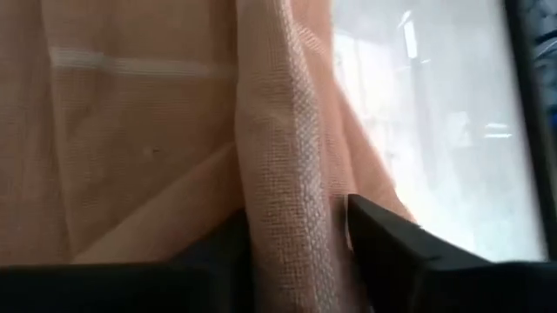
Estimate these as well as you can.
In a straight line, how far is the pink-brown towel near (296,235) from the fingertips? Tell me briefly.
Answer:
That's about 0.035 metres.
